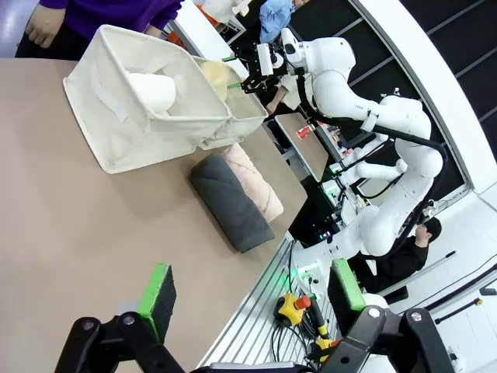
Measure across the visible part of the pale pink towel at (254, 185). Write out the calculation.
Physical span ≈ 20.8 cm
Endpoints: (227, 149), (277, 215)
Span in pixels = √((277 − 227)² + (215 − 149)²) = 83 px
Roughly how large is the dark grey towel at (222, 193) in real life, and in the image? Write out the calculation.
Physical span ≈ 20.4 cm
Endpoints: (201, 161), (257, 245)
Span in pixels = √((257 − 201)² + (245 − 161)²) = 101 px
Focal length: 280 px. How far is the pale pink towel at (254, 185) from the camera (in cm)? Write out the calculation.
Depth = focal length × physical span / span in pixels = 280 × 20.8 / 83 = 70.2 cm
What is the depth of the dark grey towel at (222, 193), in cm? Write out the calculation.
Depth = focal length × physical span / span in pixels = 280 × 20.4 / 101 = 56.6 cm
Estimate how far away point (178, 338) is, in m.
0.361
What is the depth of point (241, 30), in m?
3.930
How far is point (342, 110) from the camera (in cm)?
66.9
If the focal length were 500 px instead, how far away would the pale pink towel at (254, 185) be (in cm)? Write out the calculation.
Depth = focal length × physical span / span in pixels = 500 × 20.8 / 83 = 125.3 cm
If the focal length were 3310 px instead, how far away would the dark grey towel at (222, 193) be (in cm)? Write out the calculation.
Depth = focal length × physical span / span in pixels = 3310 × 20.4 / 101 = 668.6 cm
